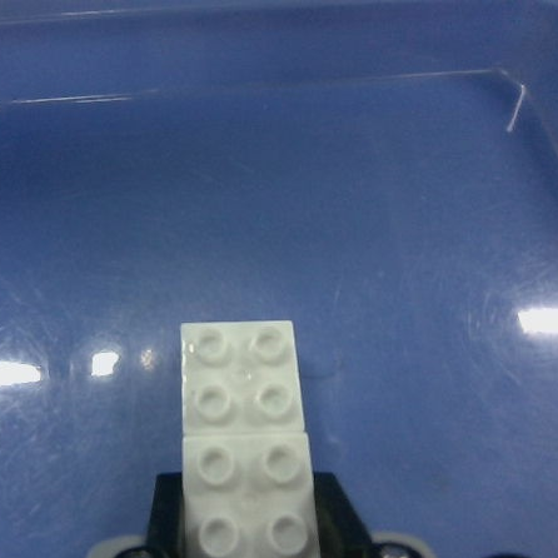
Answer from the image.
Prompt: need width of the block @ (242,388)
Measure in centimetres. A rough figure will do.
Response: 3 centimetres.

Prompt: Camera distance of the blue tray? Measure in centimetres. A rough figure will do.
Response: 21 centimetres.

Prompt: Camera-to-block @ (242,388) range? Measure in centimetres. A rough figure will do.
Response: 16 centimetres.

